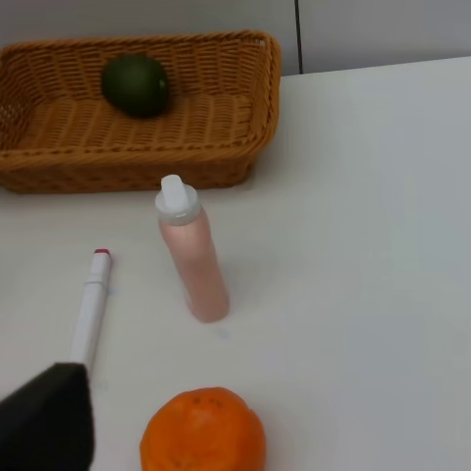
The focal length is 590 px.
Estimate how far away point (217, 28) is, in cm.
67.5
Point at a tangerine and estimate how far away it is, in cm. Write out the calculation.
Location: (202, 430)
Opposite edges: (145, 429), (263, 429)
Size in pixels = 263 - 145 = 118 px
Actual size: about 6.9 cm
Depth = focal length * actual size / size in pixels = 590 * 6.9 / 118 = 34.5 cm
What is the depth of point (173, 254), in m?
0.380
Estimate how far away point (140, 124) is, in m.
0.626
